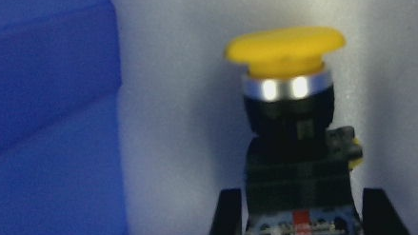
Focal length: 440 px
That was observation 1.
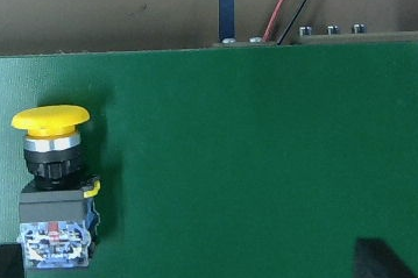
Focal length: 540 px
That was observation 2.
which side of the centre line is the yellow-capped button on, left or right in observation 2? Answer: left
